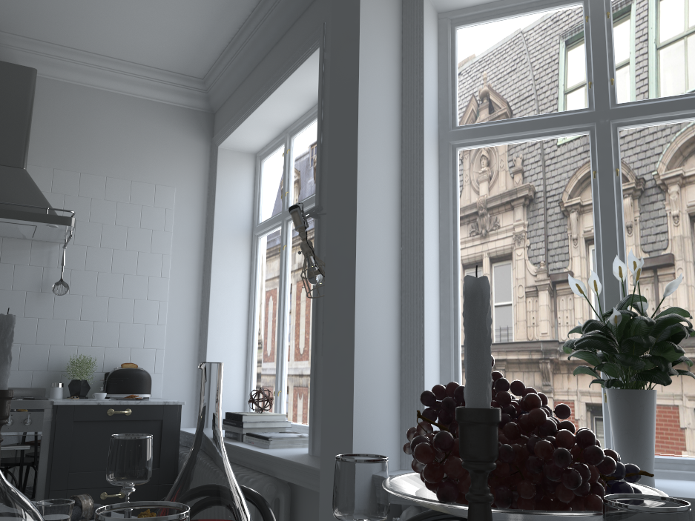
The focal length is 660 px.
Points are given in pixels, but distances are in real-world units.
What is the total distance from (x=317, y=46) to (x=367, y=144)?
3.80 ft

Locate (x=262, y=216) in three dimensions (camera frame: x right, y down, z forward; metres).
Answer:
(-0.63, -0.33, 4.91)

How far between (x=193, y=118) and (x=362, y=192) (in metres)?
2.89

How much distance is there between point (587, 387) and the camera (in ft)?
8.43

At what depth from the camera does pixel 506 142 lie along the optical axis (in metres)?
2.86

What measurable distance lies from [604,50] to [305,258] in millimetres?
1517

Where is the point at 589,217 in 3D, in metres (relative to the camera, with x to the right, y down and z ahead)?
(0.99, -0.18, 2.68)

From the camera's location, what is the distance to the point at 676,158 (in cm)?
258

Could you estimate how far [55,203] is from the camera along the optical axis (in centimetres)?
439

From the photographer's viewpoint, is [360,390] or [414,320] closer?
[360,390]

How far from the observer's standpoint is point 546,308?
269 cm

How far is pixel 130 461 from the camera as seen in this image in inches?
48.9

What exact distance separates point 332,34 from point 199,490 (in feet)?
6.70

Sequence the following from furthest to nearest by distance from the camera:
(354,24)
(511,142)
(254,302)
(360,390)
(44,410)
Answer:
(254,302), (44,410), (511,142), (354,24), (360,390)

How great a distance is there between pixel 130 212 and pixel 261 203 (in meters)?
0.93

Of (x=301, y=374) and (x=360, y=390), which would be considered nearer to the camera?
(x=360, y=390)

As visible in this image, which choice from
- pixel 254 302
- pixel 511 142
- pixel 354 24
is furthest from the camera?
pixel 254 302

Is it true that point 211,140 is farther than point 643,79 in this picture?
Yes

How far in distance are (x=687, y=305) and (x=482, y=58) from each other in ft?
4.54

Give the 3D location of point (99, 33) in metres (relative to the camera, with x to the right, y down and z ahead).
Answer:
(-1.60, -1.46, 4.27)

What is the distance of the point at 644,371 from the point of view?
2.12 m

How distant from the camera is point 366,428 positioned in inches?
91.8

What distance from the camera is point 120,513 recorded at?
58 cm
